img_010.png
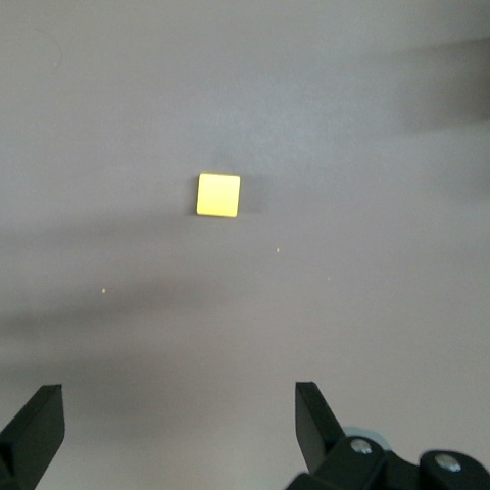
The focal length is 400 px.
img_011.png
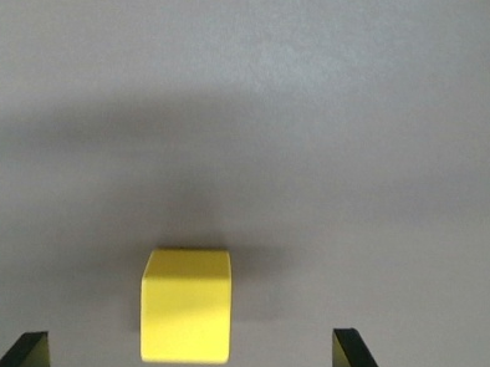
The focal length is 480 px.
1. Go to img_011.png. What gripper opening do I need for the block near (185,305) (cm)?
The real width of the block near (185,305) is roughly 5cm.
